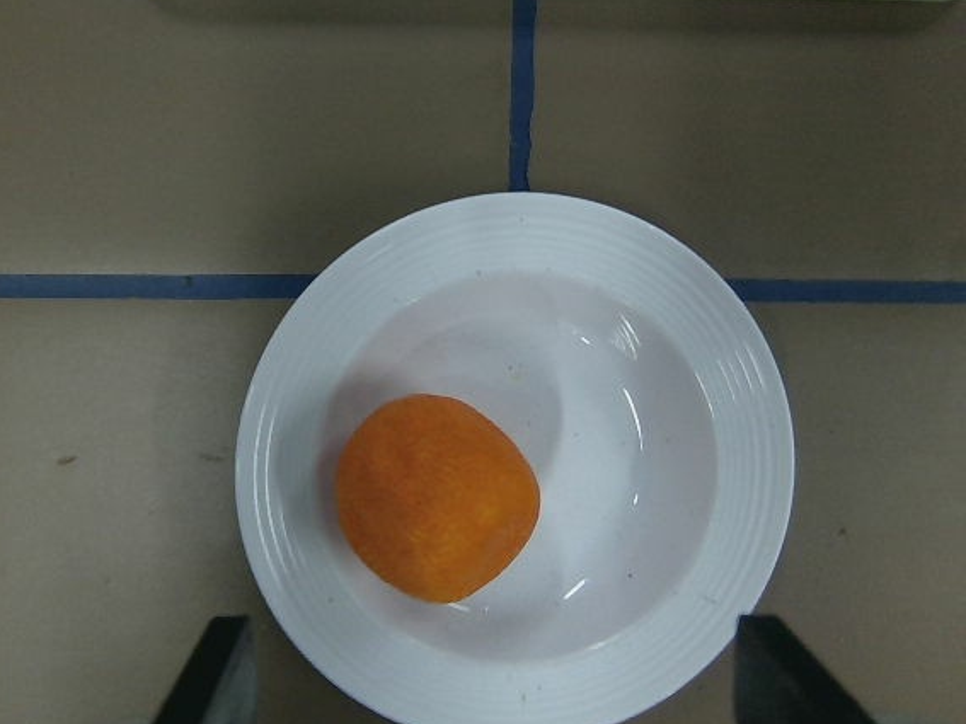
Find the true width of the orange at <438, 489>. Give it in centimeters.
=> 7.9
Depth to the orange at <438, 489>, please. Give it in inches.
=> 11.9
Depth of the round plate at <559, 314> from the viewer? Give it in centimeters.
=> 34.4
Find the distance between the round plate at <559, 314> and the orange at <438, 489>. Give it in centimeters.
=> 9.7
